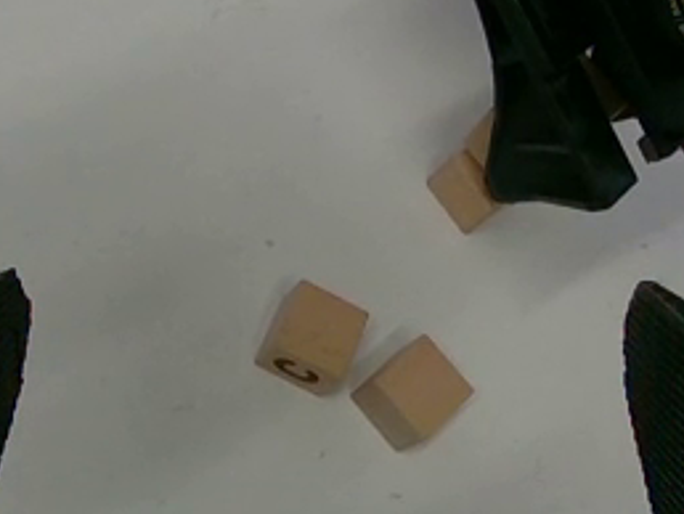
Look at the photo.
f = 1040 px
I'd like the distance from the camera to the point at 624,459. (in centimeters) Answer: 45.3
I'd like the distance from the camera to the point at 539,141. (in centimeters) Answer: 37.8
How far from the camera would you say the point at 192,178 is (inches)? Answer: 16.9
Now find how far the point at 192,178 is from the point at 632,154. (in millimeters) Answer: 222
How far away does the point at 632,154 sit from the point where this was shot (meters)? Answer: 0.510
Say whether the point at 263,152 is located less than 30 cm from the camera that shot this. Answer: nope
